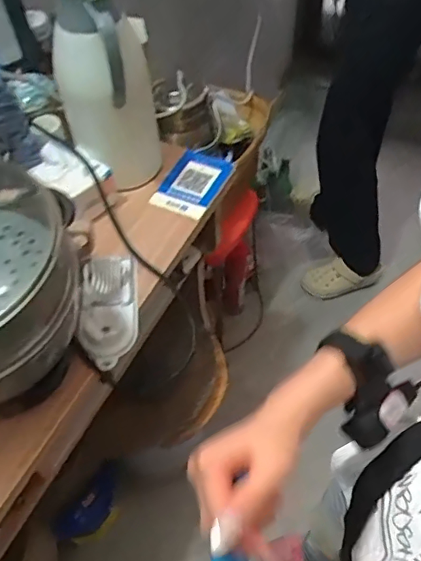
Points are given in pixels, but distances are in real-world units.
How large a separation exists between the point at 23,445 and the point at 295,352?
3.596 ft

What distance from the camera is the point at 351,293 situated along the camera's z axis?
66.10 inches

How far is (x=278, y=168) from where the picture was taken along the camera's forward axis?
5.476ft

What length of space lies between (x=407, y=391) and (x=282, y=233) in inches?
49.72

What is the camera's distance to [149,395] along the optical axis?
991 millimetres

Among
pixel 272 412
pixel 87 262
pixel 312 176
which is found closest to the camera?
pixel 272 412

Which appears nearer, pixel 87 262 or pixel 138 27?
pixel 87 262

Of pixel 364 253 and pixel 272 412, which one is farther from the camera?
pixel 364 253

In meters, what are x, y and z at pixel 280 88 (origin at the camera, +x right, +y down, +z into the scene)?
(0.252, -0.667, 1.914)

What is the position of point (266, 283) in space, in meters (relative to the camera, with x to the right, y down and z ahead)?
(0.180, 0.016, 1.632)

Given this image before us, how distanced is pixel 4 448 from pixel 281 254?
1.172 m

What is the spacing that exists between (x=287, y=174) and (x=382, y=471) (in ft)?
4.537

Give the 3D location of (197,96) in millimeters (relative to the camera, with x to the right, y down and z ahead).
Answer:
(-24, -353, 1057)

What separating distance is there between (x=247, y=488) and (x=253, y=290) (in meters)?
1.361

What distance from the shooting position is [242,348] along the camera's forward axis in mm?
1562

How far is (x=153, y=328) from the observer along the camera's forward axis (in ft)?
3.145

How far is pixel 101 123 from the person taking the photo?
85.2cm

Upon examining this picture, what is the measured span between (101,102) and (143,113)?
0.065 meters

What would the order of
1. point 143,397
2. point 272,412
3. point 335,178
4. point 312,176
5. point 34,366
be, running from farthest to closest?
point 312,176, point 335,178, point 143,397, point 34,366, point 272,412

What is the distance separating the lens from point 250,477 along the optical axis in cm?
31.1

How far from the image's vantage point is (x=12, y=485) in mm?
600

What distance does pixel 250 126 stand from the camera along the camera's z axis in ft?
3.948
